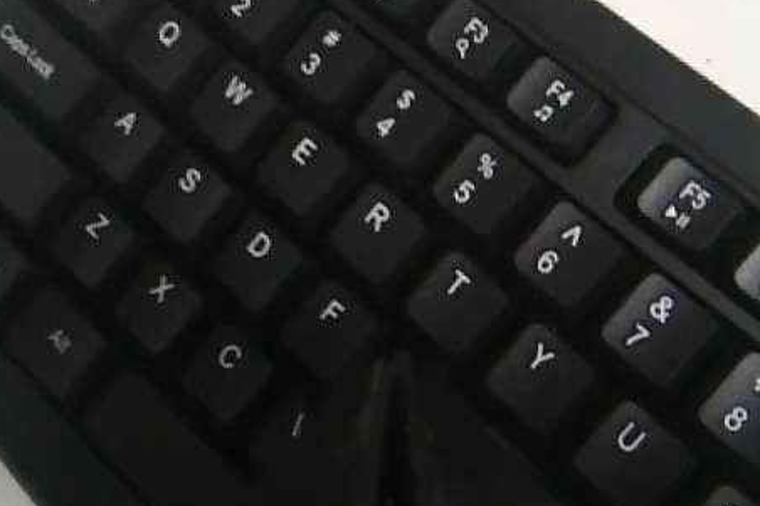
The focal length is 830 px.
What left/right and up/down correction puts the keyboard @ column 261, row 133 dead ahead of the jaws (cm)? Left by 2.5 centimeters and up by 3.4 centimeters
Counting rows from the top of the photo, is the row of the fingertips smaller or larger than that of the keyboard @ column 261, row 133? Larger
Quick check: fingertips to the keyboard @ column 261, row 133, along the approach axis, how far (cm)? 5.6 centimeters
